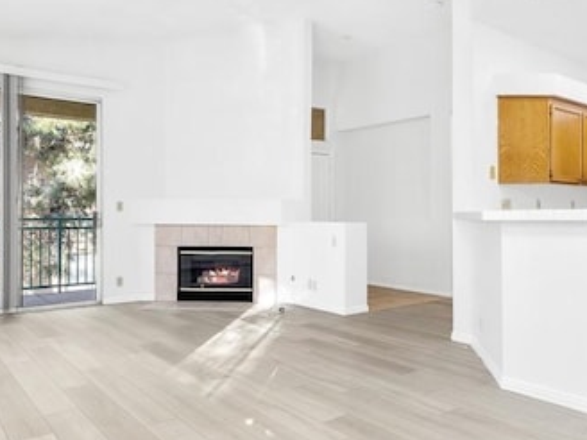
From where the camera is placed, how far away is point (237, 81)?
19.8 ft

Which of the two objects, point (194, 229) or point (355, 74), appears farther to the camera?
point (355, 74)

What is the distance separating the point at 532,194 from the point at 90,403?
3.83 m

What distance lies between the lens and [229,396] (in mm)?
2950

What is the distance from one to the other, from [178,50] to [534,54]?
3918 mm

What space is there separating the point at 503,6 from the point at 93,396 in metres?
3.81

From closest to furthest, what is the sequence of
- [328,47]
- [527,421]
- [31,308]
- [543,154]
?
[527,421]
[543,154]
[31,308]
[328,47]

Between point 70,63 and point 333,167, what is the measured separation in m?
3.67

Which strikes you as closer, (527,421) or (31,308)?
(527,421)

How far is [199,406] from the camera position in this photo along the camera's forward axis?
281 cm

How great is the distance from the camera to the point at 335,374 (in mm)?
3280

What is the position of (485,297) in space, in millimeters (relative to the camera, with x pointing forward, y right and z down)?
(3534, 1337, 538)

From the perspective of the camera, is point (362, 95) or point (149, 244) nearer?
point (149, 244)

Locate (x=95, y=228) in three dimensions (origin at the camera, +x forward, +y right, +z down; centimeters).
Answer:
(606, -217, 9)

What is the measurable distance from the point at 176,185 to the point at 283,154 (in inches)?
54.3

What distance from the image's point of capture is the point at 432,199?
21.5 feet

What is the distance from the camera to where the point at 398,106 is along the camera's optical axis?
6.82 metres

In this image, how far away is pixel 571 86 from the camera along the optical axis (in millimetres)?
4341

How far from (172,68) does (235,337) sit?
346 cm

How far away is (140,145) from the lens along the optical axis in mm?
6186

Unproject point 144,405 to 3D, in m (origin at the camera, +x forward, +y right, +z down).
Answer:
(2.86, -0.78, 0.98)

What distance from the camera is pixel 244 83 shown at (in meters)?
6.01

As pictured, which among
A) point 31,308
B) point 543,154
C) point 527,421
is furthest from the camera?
point 31,308
